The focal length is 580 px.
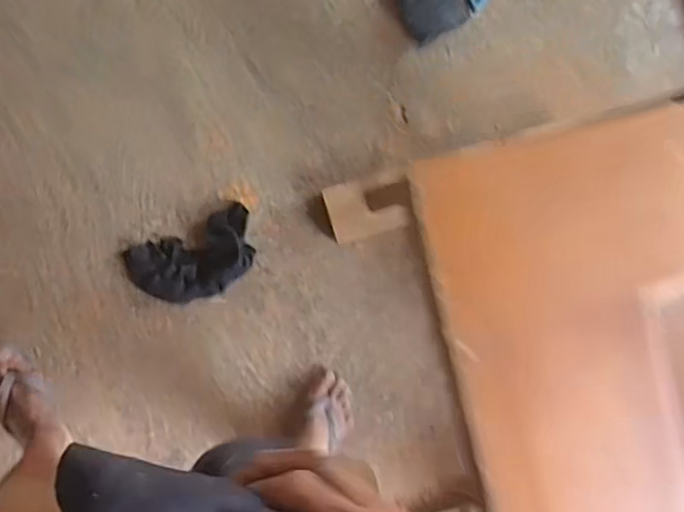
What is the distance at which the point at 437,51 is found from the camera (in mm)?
1228

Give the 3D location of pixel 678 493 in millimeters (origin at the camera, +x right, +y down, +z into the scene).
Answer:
(206, 146, 356)

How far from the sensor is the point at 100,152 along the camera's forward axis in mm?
1136

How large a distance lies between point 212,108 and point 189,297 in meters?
0.382

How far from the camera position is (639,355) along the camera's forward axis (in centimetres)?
35.4

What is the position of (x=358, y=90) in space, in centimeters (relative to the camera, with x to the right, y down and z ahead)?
(3.4, -34.0, 119.3)

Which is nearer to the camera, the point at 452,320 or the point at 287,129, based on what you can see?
the point at 452,320

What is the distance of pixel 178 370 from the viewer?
1149mm

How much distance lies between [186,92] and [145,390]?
23.55 inches

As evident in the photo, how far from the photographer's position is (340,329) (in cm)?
120.3

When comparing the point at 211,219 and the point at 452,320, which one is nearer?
the point at 452,320

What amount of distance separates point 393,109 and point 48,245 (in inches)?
29.25

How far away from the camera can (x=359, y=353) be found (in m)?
1.204

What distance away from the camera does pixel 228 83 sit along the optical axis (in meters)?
1.177

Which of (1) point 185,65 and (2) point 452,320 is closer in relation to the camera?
(2) point 452,320

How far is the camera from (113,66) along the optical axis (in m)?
1.143

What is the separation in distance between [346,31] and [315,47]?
7.2cm

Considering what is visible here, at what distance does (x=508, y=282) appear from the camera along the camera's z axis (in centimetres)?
33.7

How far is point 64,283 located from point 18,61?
1.433 feet

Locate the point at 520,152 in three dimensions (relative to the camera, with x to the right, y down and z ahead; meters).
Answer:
(0.099, -0.058, 0.324)

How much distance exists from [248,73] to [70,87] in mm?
343
